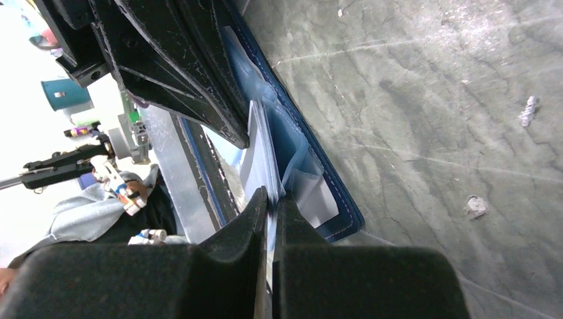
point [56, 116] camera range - 228.5 cm
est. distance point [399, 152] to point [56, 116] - 290.5 cm
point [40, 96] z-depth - 225.5 cm
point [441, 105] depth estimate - 8.0 cm
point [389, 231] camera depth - 11.4 cm
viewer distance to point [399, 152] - 9.8 cm
